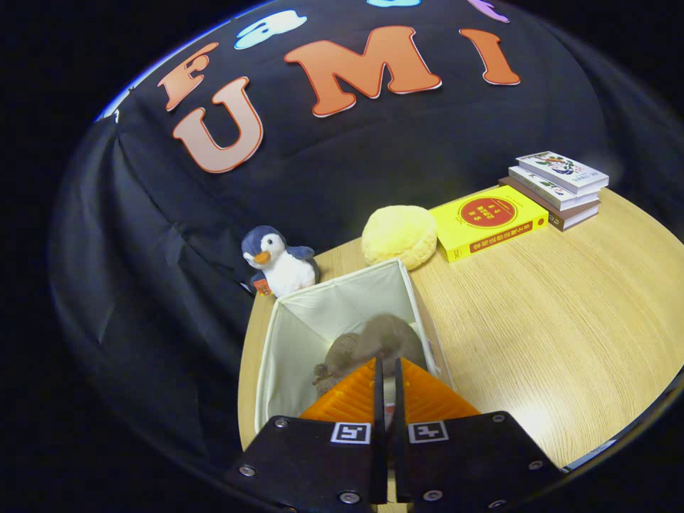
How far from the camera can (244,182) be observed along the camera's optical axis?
0.646m

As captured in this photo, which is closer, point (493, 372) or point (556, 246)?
point (493, 372)

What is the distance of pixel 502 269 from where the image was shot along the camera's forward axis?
0.354m

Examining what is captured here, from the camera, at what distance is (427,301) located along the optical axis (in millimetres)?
382

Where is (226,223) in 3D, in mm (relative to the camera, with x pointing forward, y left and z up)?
(768, 422, 138)

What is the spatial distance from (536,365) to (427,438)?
287mm

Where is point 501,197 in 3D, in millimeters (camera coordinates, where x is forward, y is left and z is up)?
(463, -386, 178)

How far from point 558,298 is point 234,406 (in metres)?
1.021

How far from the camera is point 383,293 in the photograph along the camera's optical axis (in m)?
0.307

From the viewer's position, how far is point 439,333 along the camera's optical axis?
1.066 ft

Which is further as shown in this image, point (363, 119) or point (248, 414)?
point (363, 119)

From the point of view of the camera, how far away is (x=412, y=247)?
1.361 ft

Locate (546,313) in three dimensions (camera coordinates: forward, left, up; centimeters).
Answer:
(24.3, -30.4, -10.0)

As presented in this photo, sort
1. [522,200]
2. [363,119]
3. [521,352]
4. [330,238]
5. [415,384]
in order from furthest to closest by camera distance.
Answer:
[330,238] → [363,119] → [522,200] → [521,352] → [415,384]

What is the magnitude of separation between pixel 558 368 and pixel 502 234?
32.1 centimetres

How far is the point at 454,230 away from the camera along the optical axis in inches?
17.68

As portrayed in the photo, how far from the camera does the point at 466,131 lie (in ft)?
1.666

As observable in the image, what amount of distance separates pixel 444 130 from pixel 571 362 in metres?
0.676

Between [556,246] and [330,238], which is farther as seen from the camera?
[330,238]

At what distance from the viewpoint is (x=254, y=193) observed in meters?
0.672

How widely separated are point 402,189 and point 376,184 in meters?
0.080

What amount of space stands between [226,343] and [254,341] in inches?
14.05

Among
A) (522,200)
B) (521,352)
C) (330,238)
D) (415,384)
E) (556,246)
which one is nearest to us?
(415,384)
